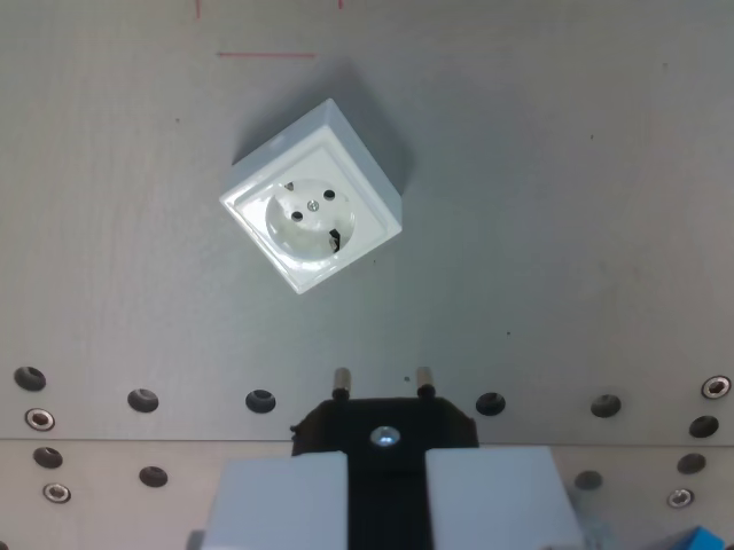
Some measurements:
What is the depth value of pixel (77, 355), in cm? A rough figure will do. Format: JSON

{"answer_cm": 41}

How far is pixel (410, 328) from me, looking through this camera, in cm? A rough figure will do. Format: JSON

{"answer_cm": 40}

quick q: pixel (568, 166) under 70 cm from the cam? Format: JSON

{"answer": true}

How far would I have to move to get from pixel (568, 166) to pixel (481, 331) in a straight line, in cm? A rough figure will do. Format: JSON

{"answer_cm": 11}

How far apart, point to point, are pixel (626, 217) and pixel (252, 227), in cm? A rough figure will do. Format: JSON

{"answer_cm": 20}

Which one is farther, camera-wise: pixel (252, 227) or pixel (481, 331)? Format: JSON

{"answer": "pixel (481, 331)"}

What depth does the camera see pixel (77, 377) at, in cm? A rough figure will do. Format: JSON

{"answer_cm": 41}

